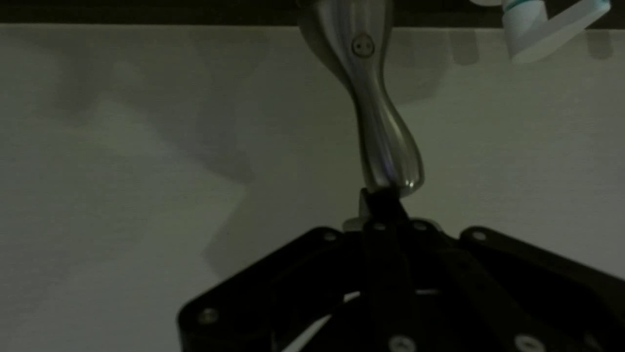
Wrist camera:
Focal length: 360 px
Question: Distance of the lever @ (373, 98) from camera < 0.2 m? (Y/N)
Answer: Y

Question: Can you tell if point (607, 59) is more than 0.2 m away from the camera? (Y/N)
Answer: Y

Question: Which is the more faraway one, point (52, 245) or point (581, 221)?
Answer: point (581, 221)

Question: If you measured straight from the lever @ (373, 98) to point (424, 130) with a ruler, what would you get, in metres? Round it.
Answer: 0.15 m

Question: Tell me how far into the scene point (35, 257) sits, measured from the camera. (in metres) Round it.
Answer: 0.24 m

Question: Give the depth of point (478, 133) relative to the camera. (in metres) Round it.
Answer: 0.30 m

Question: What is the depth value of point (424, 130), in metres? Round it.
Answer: 0.29 m

